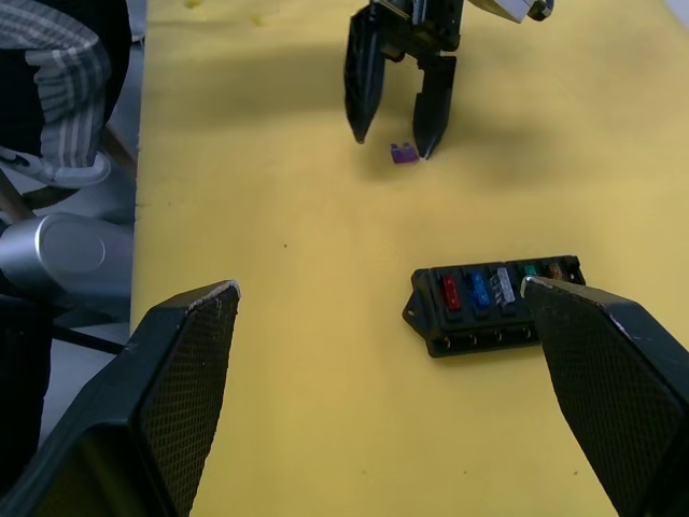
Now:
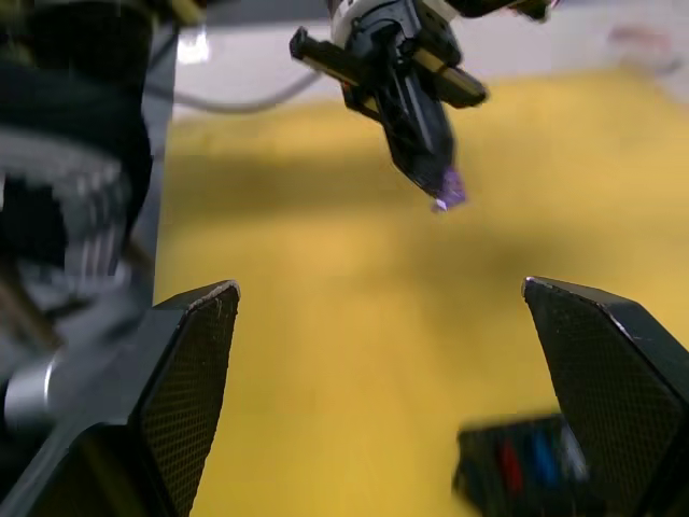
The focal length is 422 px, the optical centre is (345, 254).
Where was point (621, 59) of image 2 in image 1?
out of view
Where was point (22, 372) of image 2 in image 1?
[11, 230]
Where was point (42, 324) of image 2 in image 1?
[20, 208]
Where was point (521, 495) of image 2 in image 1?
[456, 319]
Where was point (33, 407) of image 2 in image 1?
[25, 261]
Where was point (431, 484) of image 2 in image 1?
[384, 316]
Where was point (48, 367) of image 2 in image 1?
[37, 227]
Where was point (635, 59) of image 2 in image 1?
out of view
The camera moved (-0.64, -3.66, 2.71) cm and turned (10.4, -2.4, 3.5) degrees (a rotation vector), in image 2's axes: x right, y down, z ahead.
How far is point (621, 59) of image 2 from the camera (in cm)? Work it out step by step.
In image 1: out of view, so can't triangulate
Depth ≈ 48.3 cm
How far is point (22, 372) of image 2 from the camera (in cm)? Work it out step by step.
In image 1: (11, 230)
Lens distortion: too large to triangulate
Depth ≈ 35.8 cm
